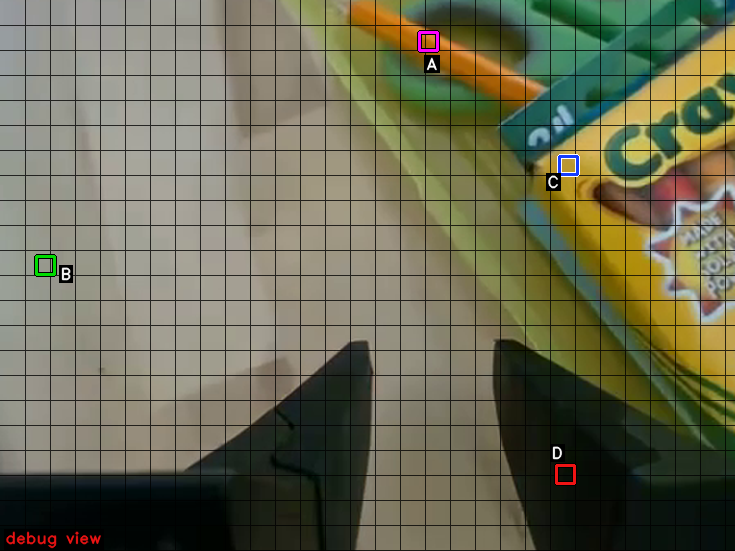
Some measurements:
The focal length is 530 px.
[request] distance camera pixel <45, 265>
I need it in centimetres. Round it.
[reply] 17 cm
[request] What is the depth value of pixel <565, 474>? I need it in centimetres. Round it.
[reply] 7 cm
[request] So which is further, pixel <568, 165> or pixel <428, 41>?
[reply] pixel <428, 41>
